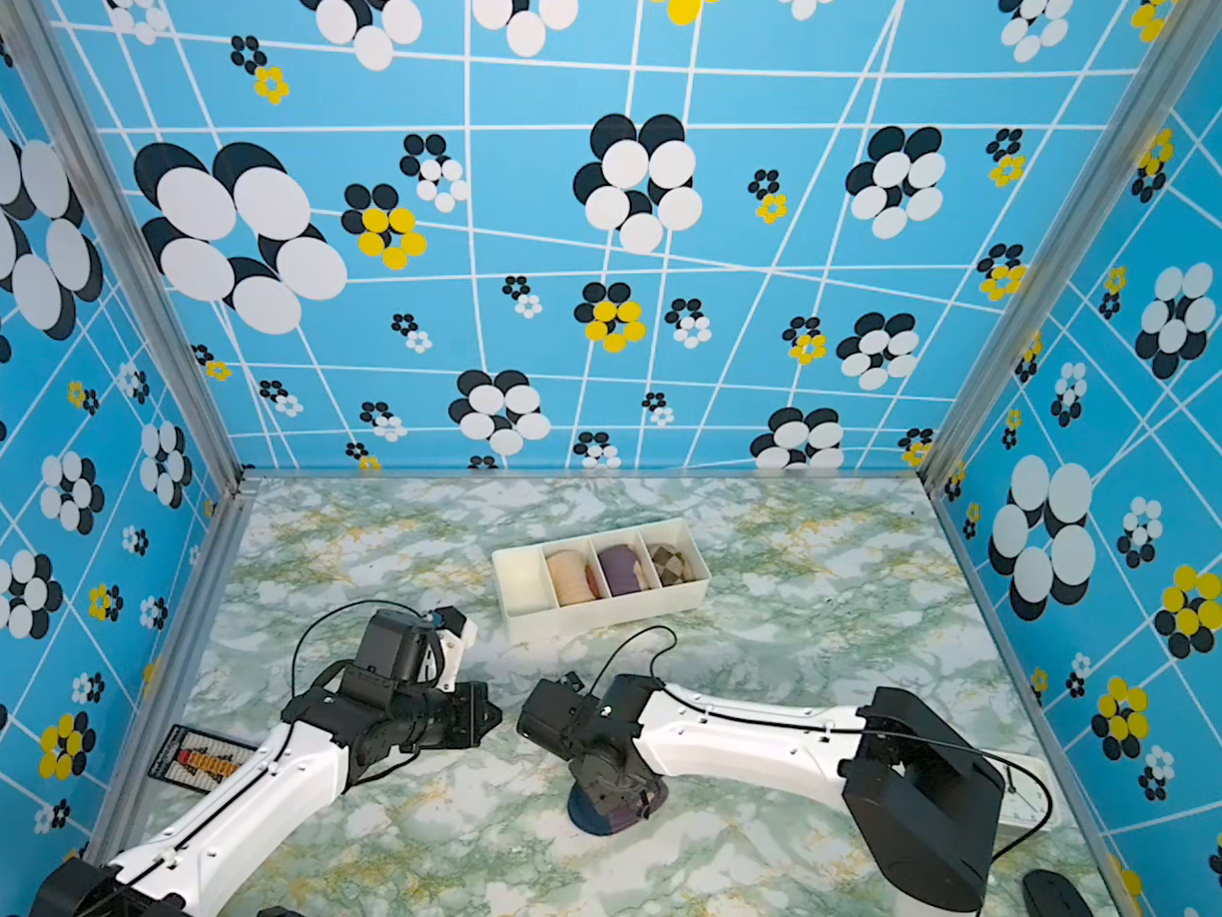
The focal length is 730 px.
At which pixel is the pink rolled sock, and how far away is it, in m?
(573, 583), 1.017 m
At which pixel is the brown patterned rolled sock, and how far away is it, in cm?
(668, 560), 104.9 cm
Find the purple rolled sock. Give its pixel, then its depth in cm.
(618, 561), 104.8 cm
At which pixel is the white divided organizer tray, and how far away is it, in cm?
(564, 576), 102.2 cm
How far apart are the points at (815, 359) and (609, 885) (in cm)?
78.9
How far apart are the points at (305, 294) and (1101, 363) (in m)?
1.027
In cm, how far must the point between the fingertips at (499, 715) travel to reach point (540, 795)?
12.9
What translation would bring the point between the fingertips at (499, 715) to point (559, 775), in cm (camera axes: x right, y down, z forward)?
7.1, 8.9, 6.3
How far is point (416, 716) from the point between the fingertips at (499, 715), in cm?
15.4
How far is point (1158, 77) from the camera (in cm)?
77.8
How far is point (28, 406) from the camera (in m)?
0.796
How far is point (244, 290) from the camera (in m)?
1.006
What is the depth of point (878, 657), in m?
1.004
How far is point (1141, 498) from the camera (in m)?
0.843
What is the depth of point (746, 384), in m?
1.127
